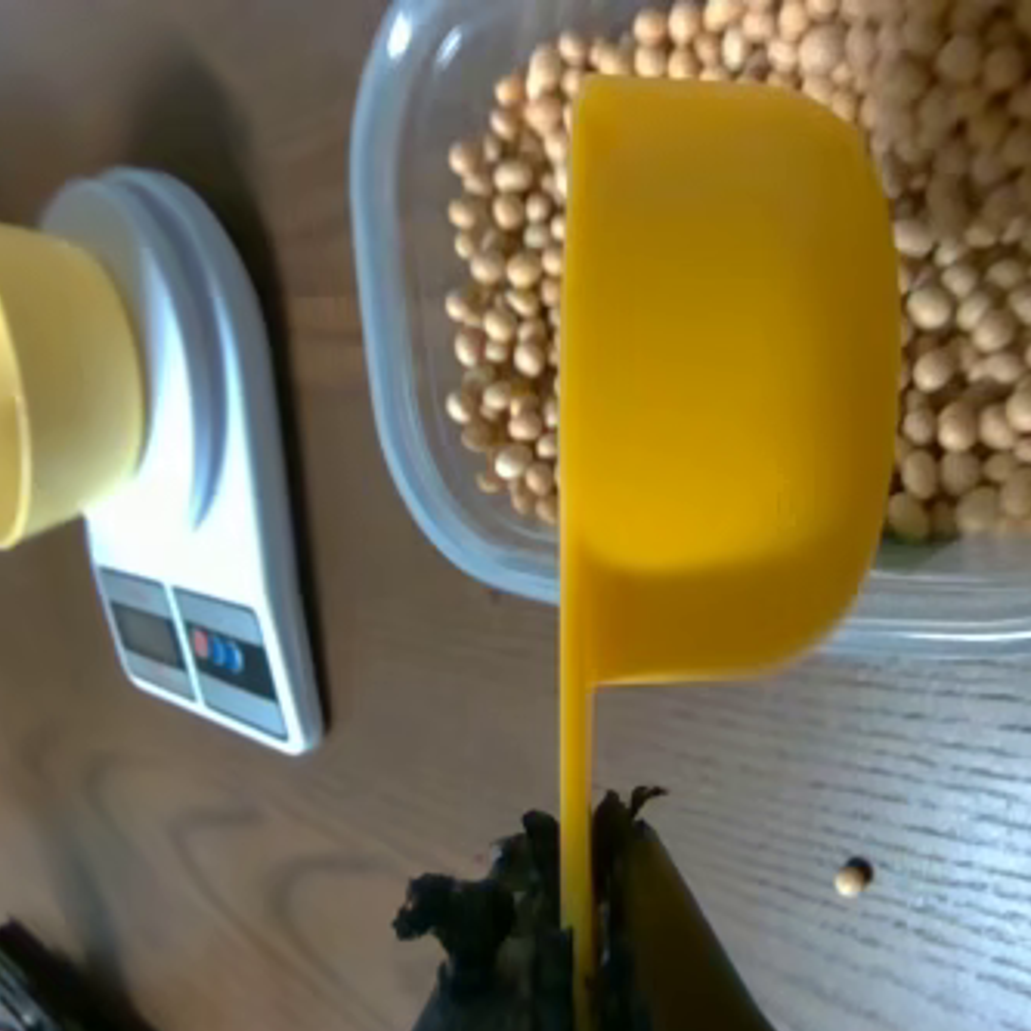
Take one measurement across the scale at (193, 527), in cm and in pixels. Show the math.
Real size ≈ 21.8 cm
Edge pixels: (138, 172), (220, 723)
Size in the image = √((220 - 138)² + (723 - 172)²) = 557 px
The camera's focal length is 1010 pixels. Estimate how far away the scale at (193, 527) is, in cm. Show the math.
Depth = focal length × real size / size in the image = 1010 × 21.8 / 557 = 39.5 cm
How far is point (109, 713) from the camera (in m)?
0.549
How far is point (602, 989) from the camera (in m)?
0.069
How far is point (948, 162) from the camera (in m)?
0.156
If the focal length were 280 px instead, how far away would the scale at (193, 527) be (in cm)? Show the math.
Depth = focal length × real size / size in the image = 280 × 21.8 / 557 = 11.0 cm
